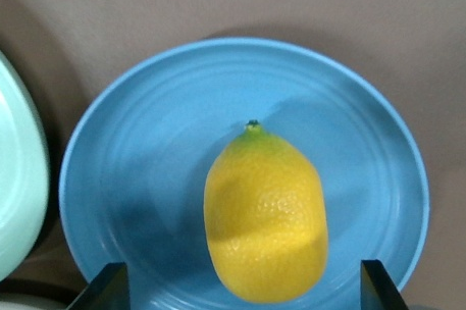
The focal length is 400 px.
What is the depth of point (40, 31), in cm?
20.4
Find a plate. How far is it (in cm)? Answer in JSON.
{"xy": [148, 141], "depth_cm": 21.1}
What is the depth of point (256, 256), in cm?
17.2
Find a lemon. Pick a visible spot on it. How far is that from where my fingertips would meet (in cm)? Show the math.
Where the fingertips would meet: pixel (245, 266), depth ~ 16.4 cm
Lemon: pixel (263, 195), depth ~ 17.1 cm
Ahead = object depth - fingertip depth = 17.1 - 16.4 = 0.7 cm
Right of the fingertips ~ 0.7 cm
Down from the fingertips ~ -2.8 cm
Distance = sqrt(ahead**2 + right**2 + down**2) = sqrt(0.7**2 + 0.7**2 + (-2.8)**2) = 3.0 cm
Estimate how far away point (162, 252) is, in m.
0.233
